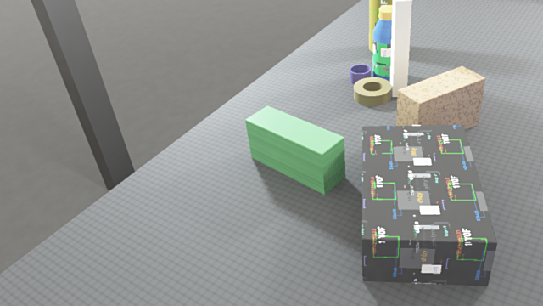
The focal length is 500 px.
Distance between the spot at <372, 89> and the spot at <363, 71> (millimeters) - 56 millimeters
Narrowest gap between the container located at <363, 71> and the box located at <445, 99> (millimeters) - 150 millimeters
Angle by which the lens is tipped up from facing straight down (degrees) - 54°
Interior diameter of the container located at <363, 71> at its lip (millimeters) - 32 millimeters
